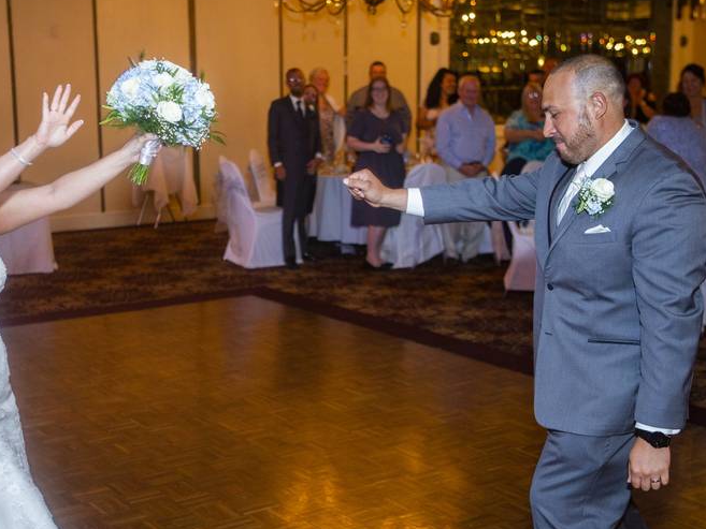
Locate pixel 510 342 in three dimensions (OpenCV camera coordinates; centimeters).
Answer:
(101, 50, 674)

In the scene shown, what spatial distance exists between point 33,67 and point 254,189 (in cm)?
317

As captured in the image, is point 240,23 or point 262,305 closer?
point 262,305

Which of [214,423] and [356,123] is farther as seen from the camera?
[356,123]

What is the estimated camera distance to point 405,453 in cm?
470

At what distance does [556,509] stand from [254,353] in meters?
4.04

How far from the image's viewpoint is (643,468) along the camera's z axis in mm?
2469

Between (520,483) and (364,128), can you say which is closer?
(520,483)

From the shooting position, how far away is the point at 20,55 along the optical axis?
37.9ft

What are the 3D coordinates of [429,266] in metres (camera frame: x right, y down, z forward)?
(0.69, 0.02, 9.61)

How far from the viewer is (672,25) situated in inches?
681

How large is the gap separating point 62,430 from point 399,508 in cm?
181

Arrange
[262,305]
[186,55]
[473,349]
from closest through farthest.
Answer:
[473,349] < [262,305] < [186,55]

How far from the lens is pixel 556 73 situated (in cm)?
258

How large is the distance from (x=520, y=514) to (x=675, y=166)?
1.91 metres

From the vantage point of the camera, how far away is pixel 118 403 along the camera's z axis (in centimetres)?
542

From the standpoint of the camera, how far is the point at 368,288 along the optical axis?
856 centimetres

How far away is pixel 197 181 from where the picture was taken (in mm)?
12886

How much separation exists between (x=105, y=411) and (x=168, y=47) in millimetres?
7984

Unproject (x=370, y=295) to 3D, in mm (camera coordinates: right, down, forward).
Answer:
(134, 246, 8260)

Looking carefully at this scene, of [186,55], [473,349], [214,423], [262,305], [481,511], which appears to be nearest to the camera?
[481,511]

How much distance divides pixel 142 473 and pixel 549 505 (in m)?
2.29

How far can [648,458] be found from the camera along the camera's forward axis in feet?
8.07
